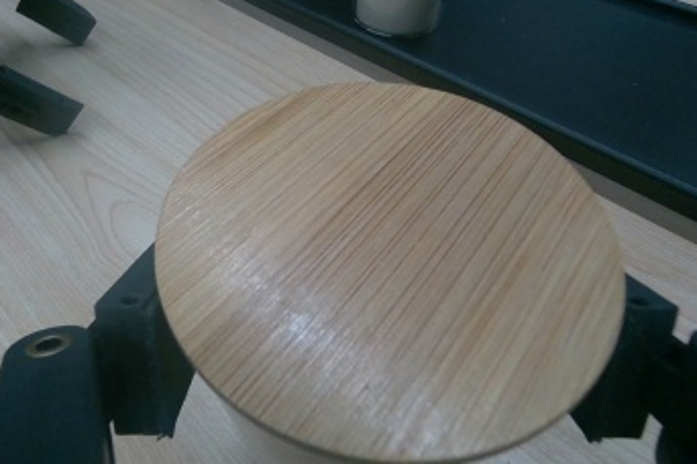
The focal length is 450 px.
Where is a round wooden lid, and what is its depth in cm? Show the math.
Pixel: (390, 269)
Endpoints: (157, 272), (622, 272)
Apparent size = 622 - 157 = 465 px
Physical size ≈ 7.5 cm
Distance = focal length · physical size / apparent size = 450 · 7.5 / 465 = 7.3 cm
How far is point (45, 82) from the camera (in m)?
0.270
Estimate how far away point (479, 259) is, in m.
0.073
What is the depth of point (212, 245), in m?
0.074
